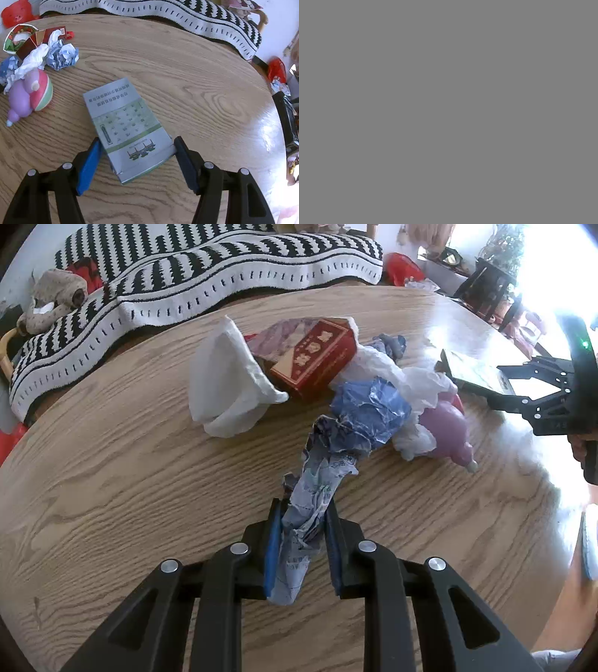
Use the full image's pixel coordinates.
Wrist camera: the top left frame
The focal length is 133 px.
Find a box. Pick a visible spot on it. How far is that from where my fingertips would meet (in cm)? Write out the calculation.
Where the fingertips would meet: pixel (139, 143), depth ~ 12.9 cm
Box: pixel (126, 129), depth ~ 10.7 cm
Forward = object depth - fingertip depth = 10.7 - 12.9 = -2.2 cm
Right of the fingertips ~ -1.1 cm
Down from the fingertips ~ -1.8 cm
Straight-line distance = sqrt(forward**2 + right**2 + down**2) = sqrt((-2.2)**2 + (-1.1)**2 + (-1.8)**2) = 3.0 cm
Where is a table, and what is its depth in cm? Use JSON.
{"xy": [180, 73], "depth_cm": 19.0}
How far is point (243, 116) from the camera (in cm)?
16.3
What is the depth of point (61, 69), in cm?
17.4
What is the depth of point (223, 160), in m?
0.127
